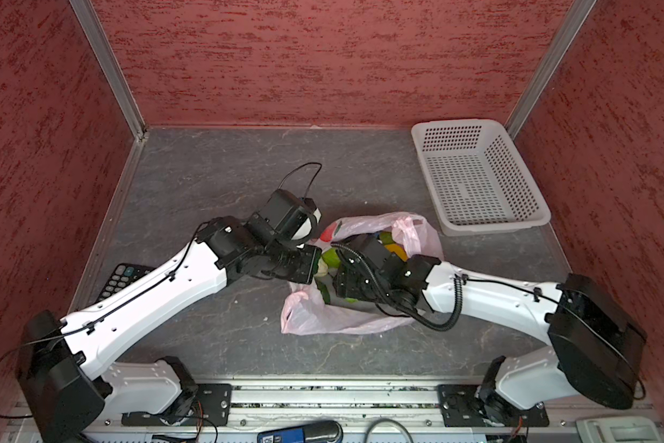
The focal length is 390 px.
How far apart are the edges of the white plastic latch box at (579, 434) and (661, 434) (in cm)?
13.1
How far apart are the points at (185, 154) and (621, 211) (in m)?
1.107
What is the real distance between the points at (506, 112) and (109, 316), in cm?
121.8
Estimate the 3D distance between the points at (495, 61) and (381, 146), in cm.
39.4
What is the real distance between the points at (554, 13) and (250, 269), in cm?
98.4
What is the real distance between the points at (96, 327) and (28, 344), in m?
0.076
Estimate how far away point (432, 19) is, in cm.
98.1
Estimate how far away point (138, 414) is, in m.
0.737
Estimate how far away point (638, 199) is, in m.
0.796
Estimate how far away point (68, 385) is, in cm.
38.0
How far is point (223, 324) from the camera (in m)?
0.856
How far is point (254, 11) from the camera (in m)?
0.959
